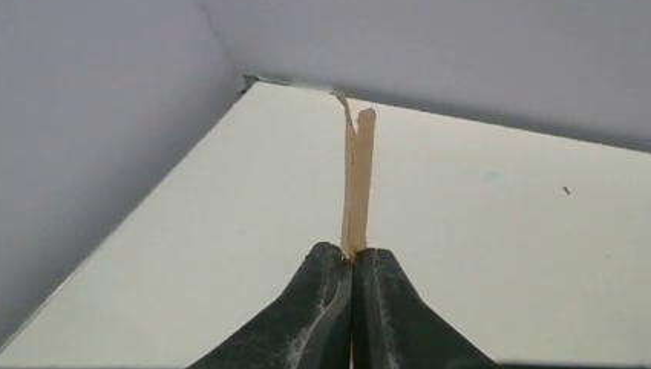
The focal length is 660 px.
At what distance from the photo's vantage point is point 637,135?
2.150 ft

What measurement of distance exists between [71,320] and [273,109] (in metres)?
0.39

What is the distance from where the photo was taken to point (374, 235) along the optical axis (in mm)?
720

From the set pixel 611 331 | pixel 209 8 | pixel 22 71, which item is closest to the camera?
pixel 611 331

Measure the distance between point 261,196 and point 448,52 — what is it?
0.29 metres

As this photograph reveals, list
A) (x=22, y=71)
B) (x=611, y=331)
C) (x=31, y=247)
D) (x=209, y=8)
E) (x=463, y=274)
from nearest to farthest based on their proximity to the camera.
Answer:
1. (x=611, y=331)
2. (x=463, y=274)
3. (x=22, y=71)
4. (x=31, y=247)
5. (x=209, y=8)

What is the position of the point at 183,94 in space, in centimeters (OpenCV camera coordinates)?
(-21.2, -13.6, 100.9)

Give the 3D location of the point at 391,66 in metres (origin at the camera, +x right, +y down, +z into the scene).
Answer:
(0.083, -0.146, 0.817)

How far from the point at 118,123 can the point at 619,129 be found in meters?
0.65

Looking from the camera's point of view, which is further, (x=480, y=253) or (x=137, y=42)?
(x=137, y=42)

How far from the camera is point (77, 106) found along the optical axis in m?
0.89

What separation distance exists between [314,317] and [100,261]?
0.82 m

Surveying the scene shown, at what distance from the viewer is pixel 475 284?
0.63 metres

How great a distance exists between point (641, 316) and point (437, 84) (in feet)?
1.19

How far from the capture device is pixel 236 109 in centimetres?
99.9

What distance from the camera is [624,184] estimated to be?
2.100ft

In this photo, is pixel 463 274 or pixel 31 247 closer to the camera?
pixel 463 274

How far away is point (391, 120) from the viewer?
2.772 feet

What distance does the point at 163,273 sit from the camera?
0.81 m

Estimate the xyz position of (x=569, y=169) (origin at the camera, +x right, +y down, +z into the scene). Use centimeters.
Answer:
(25.7, -1.6, 68.2)

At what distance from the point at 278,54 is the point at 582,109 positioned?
45.1 centimetres

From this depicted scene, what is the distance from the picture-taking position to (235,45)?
3.312ft
